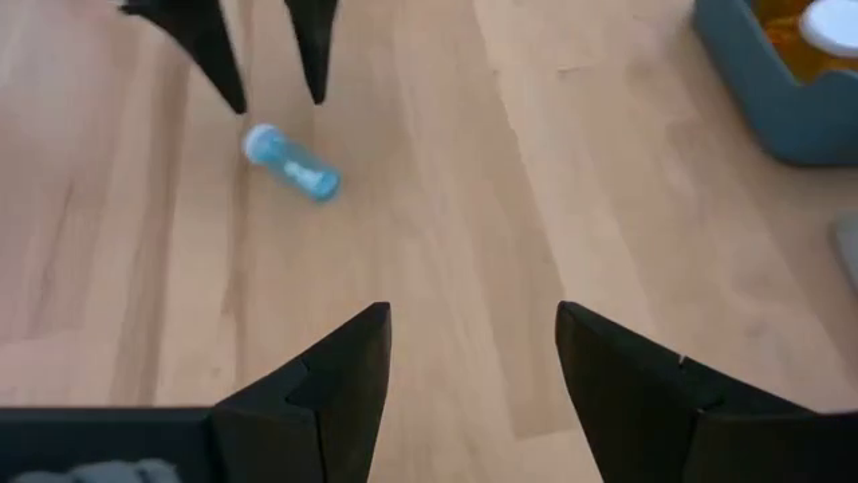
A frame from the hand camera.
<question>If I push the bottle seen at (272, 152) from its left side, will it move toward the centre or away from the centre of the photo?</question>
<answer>toward the centre</answer>
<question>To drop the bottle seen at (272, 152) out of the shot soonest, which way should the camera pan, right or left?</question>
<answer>right</answer>
